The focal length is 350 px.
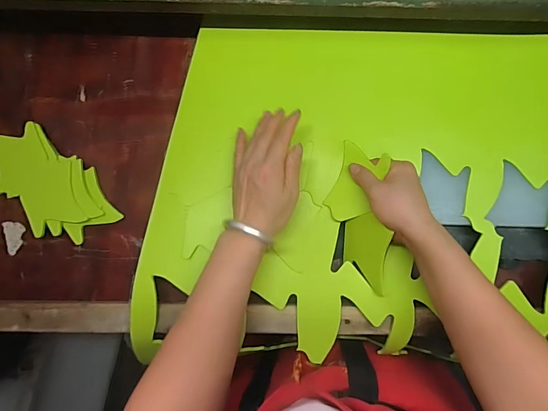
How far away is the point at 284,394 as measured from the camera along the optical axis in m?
0.27

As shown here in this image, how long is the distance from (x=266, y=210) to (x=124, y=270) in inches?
9.08

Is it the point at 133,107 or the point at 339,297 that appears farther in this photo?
the point at 133,107

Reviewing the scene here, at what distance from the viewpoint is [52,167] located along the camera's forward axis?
1.648 ft

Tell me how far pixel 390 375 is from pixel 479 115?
1.093 ft

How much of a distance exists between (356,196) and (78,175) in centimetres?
37.2

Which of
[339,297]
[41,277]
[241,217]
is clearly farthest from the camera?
[41,277]

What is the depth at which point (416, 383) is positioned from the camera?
15.91 inches

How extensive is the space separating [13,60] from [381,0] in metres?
0.54

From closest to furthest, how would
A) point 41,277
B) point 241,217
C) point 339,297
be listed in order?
point 241,217 < point 339,297 < point 41,277

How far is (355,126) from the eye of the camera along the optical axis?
442 millimetres

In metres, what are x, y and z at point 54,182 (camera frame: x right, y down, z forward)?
(-0.287, -0.034, 0.499)

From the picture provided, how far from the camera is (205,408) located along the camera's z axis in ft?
1.14

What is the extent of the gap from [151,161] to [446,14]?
0.44m

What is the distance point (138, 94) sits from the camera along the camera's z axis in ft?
1.72

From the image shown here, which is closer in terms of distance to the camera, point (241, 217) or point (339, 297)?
point (241, 217)

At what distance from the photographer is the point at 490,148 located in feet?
1.39

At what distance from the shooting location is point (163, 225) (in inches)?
17.99

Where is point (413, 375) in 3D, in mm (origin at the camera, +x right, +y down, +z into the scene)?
(163, 195, 420)

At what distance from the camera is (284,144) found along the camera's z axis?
0.38 meters

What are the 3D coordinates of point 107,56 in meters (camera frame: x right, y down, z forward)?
(-0.245, -0.224, 0.531)

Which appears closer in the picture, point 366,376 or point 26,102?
point 366,376

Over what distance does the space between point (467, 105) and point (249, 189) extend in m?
0.30
